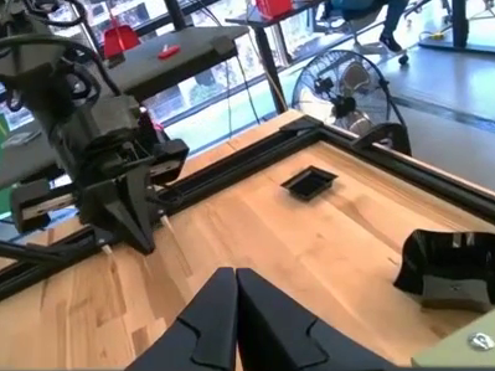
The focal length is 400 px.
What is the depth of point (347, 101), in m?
2.006
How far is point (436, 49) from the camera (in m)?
3.133
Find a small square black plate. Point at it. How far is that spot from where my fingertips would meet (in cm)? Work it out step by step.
Where the fingertips would meet: at (240, 283), depth ≈ 10.9 cm
Small square black plate: at (308, 184), depth ≈ 60.0 cm
Ahead = object depth − fingertip depth = 60.0 − 10.9 = 49.1 cm
Right of the fingertips ≈ 14.9 cm
Down from the fingertips ≈ -6.3 cm
Total distance = √(ahead² + right² + down²) = √(49.1² + 14.9² + (-6.3)²) = 51.7 cm
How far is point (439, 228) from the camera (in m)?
0.444
